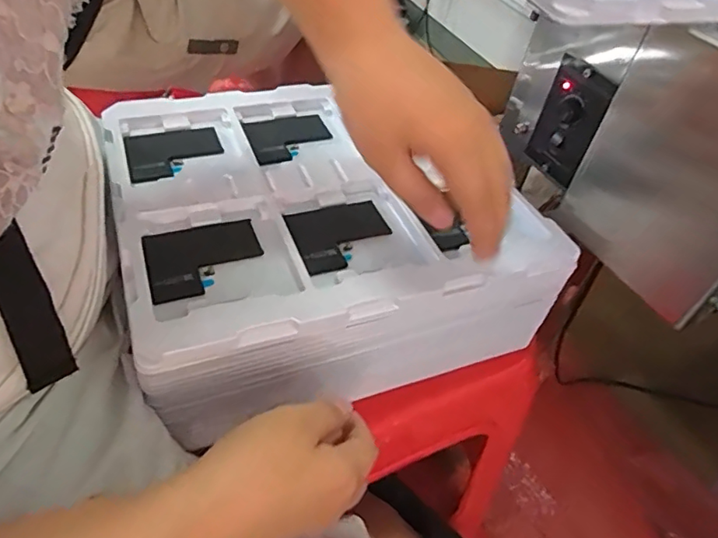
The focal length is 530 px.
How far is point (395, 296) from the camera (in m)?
0.408
